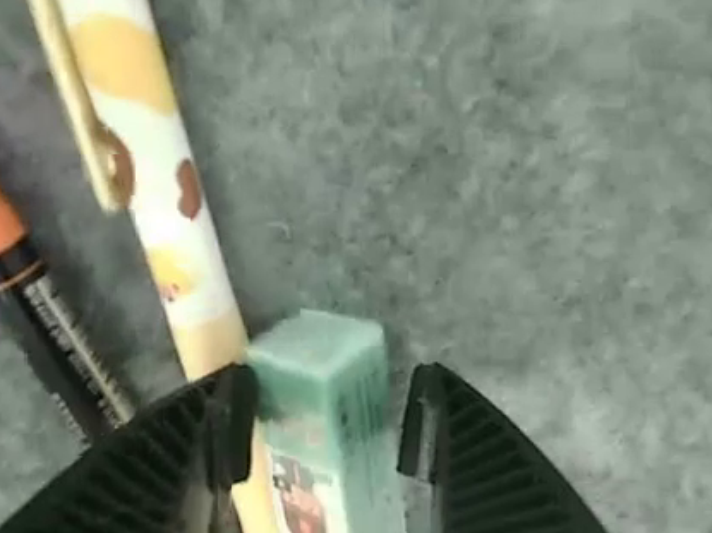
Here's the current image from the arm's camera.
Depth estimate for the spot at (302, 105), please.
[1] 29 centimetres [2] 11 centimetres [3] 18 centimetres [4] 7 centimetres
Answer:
2
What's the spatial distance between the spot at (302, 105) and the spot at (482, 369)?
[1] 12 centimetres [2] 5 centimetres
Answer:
2
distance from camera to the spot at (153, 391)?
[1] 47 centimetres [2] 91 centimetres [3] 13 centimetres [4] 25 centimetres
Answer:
3
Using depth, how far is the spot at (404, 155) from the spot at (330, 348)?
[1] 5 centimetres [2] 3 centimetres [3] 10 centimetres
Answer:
2
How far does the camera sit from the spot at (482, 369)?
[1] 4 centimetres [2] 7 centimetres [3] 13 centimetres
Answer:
3
